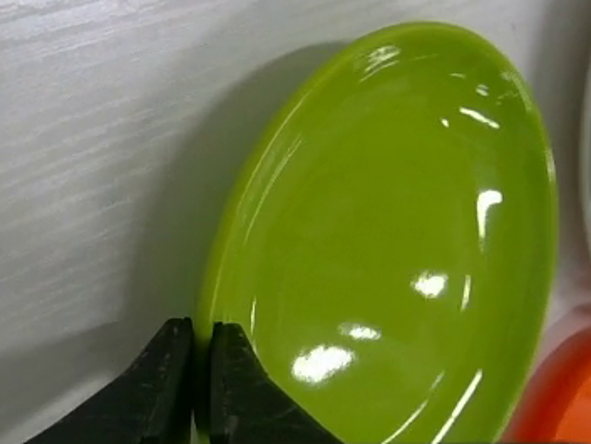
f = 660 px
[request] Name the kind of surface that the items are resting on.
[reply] A whitish, wood-grained surface
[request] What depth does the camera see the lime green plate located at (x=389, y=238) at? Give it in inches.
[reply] approximately 7.5 inches
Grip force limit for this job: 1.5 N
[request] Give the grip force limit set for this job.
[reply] 1.5 N
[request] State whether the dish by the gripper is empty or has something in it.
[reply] Empty
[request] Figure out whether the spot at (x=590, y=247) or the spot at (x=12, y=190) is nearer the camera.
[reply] the spot at (x=12, y=190)
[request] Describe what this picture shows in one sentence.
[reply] A dark two-fingered gripper is at the rim of a shiny green oval dish on a pale surface, with part of a red-orange object at the lower right.
